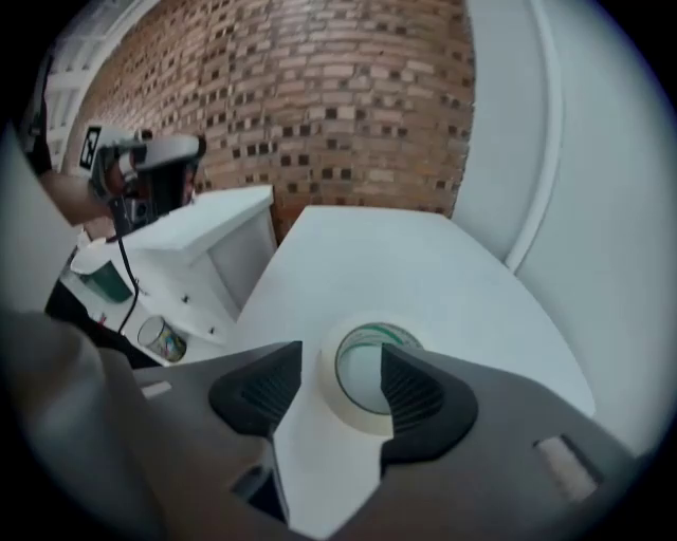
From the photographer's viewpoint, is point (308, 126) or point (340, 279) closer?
point (340, 279)

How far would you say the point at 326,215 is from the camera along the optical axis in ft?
1.823

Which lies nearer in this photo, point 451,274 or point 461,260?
point 451,274

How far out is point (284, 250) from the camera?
37.1cm

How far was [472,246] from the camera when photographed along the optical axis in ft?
1.383

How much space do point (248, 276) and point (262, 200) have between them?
312mm

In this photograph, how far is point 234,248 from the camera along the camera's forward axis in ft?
1.605

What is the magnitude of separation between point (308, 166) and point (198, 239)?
48.9 cm

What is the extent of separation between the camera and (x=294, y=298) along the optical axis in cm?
25.9

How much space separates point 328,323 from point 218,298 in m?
0.466

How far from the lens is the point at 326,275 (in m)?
0.306

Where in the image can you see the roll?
(365, 414)

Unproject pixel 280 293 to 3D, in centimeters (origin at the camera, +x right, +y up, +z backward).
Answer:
(-10.8, -4.6, -26.8)

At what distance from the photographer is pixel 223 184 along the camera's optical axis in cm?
63.0

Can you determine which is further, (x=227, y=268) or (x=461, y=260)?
(x=227, y=268)

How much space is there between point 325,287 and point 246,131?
29.24 inches

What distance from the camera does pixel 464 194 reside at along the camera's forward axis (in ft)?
1.798

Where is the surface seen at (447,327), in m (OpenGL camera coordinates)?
(0.164, -0.094, -0.214)
